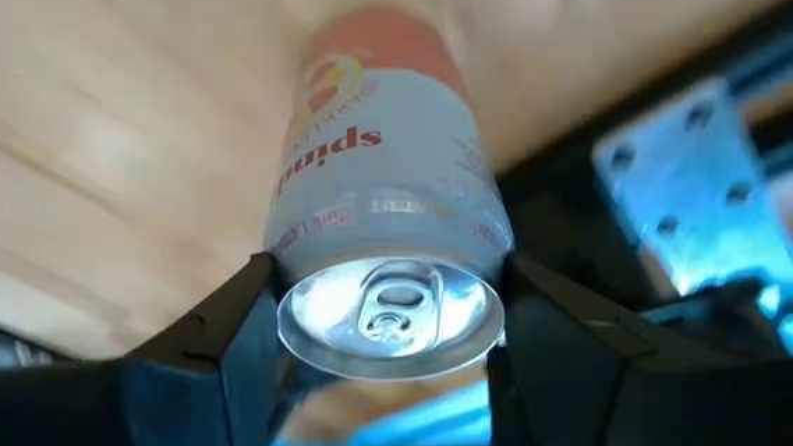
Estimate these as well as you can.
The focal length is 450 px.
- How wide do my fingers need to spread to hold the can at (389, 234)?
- roughly 5.6 cm
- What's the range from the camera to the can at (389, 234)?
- roughly 9.2 cm
